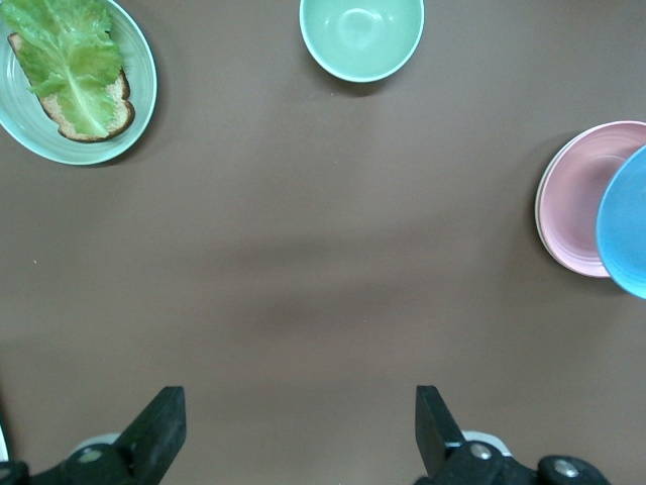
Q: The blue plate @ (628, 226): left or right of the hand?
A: Right.
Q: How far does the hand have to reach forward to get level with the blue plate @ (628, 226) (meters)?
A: About 0.270 m.
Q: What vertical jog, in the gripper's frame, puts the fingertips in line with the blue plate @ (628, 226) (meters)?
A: Up by 0.061 m.
